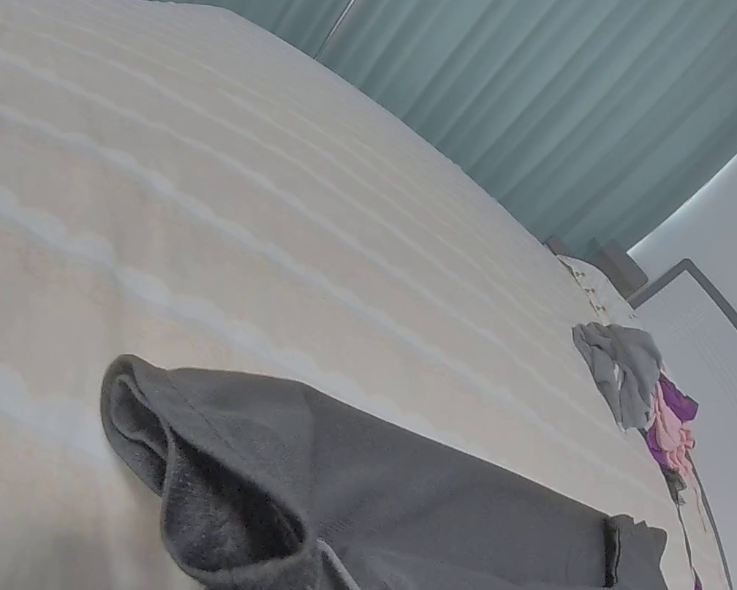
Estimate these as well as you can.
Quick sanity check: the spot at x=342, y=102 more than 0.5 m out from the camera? yes
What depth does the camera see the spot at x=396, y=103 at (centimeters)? around 151.4 cm
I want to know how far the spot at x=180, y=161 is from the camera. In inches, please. around 9.2 in
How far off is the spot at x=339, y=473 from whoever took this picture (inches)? around 5.8 in
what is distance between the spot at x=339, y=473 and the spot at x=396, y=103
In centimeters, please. around 161.7 cm
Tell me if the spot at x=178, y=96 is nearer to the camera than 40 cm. yes
